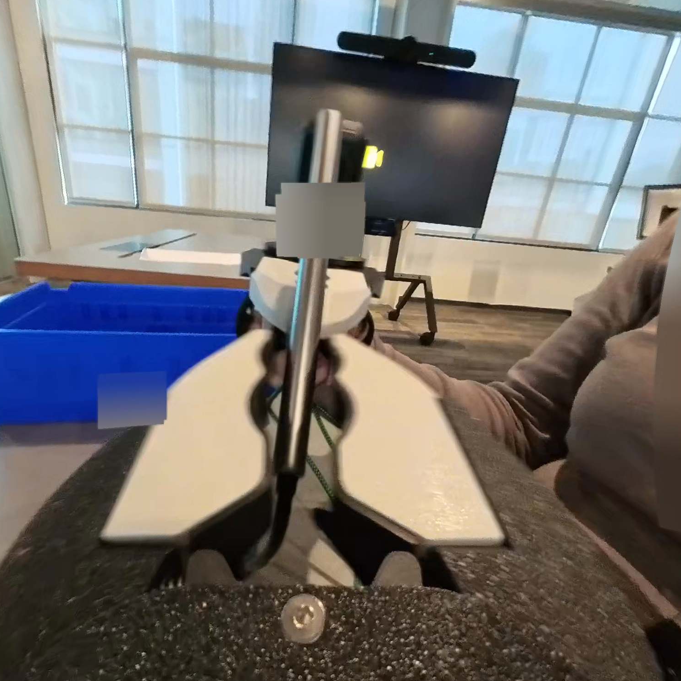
What is the depth value of point <639, 90>? A rough figure will do.
4.2 m
Could you tell me how far apart point <449, 340> and point <454, 38> really are? A rough figure will do.
2.9 m
does the camera sit more than 2 m from point <247, 215>
Yes
What distance separates point <639, 90> from point <247, 215>? A rough figure will do.
4.2 m
Is point <454, 38> farther from the camera than point <456, 416>, or is it the other way around?
Point <454, 38>
I'd like to know the distance between point <380, 92> and point <456, 416>. A rough figure will do.
3.0 m
